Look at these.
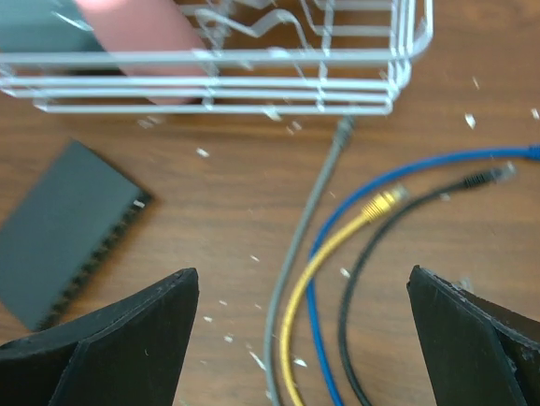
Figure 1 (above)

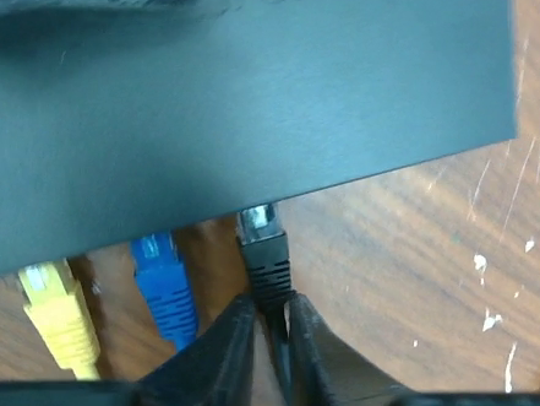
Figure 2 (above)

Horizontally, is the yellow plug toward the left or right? left
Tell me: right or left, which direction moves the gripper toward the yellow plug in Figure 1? right
